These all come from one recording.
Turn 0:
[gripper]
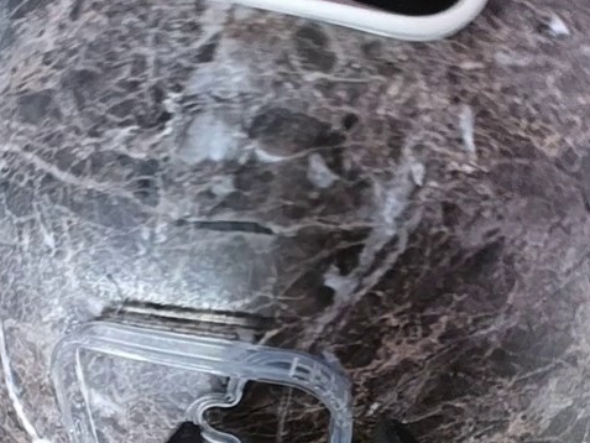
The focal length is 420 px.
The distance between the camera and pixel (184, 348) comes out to 9.7 centimeters.
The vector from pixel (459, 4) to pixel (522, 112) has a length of 2.6 centimeters.
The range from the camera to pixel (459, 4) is 6.3 centimeters.
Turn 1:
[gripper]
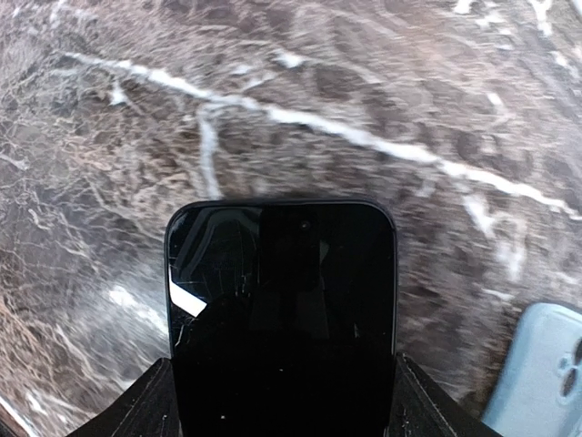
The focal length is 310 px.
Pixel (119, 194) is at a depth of 10.4 centimeters.
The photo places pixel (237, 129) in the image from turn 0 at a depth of 8.4 centimeters.
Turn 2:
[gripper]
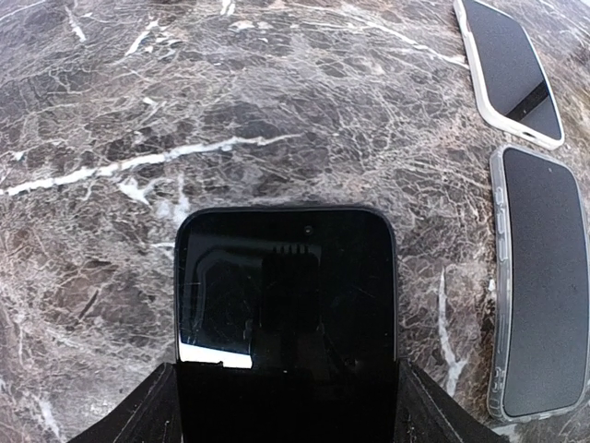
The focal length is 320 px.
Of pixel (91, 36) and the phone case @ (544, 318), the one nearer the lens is the phone case @ (544, 318).
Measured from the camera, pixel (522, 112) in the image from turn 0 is 7.5 centimeters away.
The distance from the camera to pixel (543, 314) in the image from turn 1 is 10.3 centimeters.
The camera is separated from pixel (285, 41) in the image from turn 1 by 11.2 centimeters.
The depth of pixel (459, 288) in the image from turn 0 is 8.5 centimeters.
